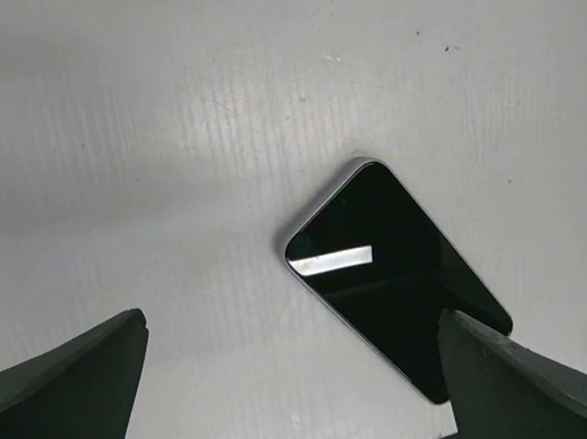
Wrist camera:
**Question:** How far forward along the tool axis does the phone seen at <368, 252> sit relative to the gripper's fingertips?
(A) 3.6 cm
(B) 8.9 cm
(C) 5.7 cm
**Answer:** (B)

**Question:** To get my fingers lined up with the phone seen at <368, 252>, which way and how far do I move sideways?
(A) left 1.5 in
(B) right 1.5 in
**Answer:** (B)

